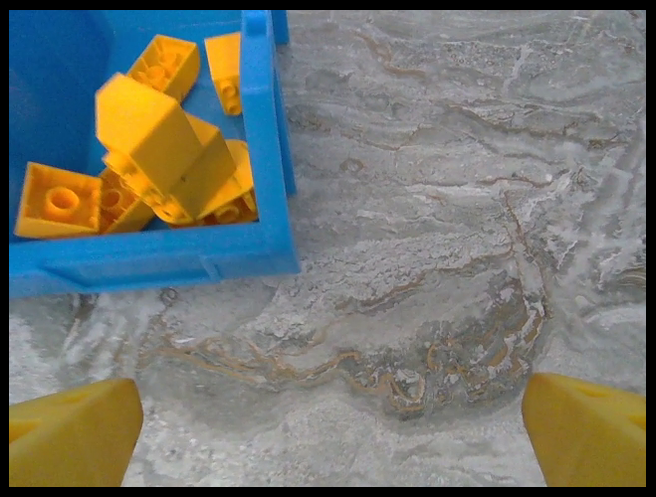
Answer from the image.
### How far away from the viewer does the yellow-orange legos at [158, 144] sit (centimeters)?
15.2 cm or so.

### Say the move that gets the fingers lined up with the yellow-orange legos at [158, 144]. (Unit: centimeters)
That's 6.7 cm to the left and 4.4 cm up.

